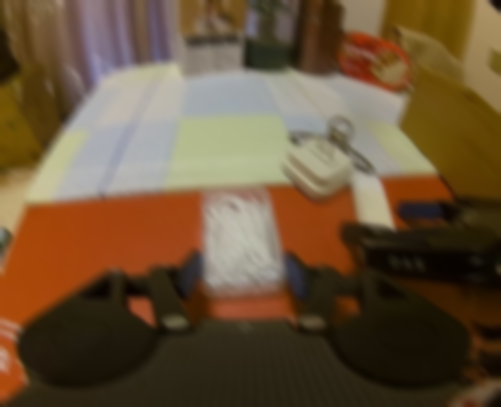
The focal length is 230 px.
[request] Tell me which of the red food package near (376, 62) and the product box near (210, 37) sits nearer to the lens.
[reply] the product box
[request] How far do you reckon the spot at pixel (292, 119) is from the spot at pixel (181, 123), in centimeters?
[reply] about 15.6 centimeters
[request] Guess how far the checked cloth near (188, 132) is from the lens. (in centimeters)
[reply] about 29.1 centimeters
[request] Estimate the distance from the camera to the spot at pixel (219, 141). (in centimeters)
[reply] about 27.8 centimeters
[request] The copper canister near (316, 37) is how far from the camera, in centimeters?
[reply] about 40.3 centimeters
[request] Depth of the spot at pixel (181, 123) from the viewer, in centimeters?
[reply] about 30.4 centimeters
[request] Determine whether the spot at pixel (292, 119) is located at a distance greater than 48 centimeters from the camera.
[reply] no
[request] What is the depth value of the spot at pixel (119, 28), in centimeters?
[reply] about 90.2 centimeters
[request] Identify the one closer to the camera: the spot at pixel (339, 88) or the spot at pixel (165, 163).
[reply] the spot at pixel (165, 163)
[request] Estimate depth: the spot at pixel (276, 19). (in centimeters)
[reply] about 37.2 centimeters
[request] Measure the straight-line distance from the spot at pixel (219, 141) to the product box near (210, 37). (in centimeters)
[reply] about 25.4 centimeters
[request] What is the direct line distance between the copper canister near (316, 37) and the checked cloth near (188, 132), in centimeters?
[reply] about 36.5 centimeters
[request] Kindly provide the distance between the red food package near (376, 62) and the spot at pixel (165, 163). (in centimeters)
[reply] about 54.2 centimeters
